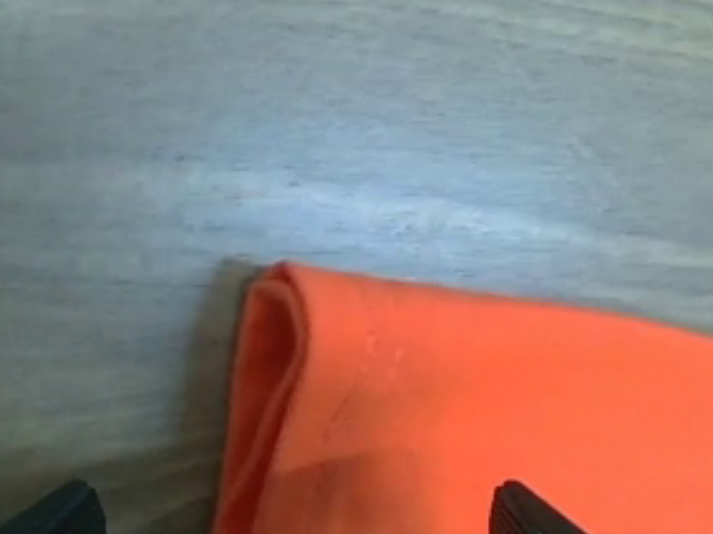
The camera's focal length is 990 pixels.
Query: please estimate depth for point (x=359, y=235)
Measure in centimeters.
Result: 17.3 centimeters
Query: How far is point (x=472, y=454) to point (x=616, y=127) in centimeters?
Result: 7.1 centimeters
Query: Estimate depth: point (x=525, y=376). Measure in centimeters.
Result: 18.5 centimeters
